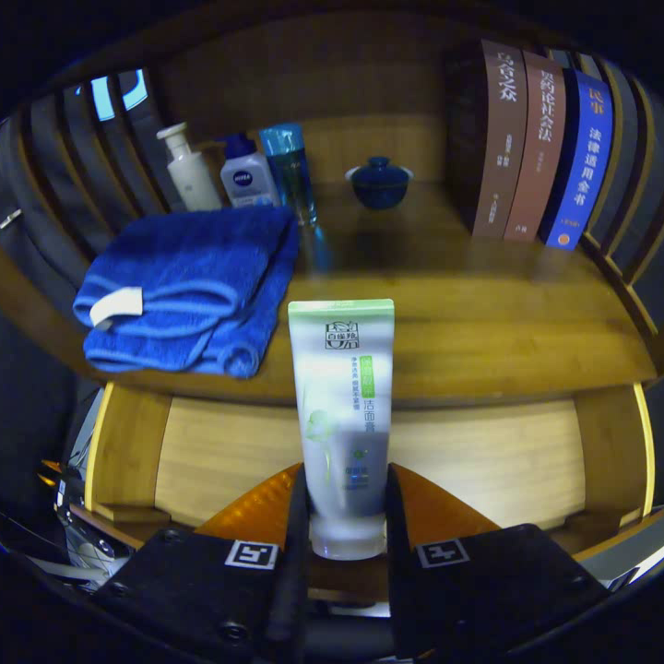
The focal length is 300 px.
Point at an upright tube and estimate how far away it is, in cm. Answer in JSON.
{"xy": [342, 406], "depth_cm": 10.6}
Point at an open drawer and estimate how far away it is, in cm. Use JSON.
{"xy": [490, 461], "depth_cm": 25.9}
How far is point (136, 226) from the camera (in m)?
0.222
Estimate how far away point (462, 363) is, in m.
0.199
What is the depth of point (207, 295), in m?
0.195
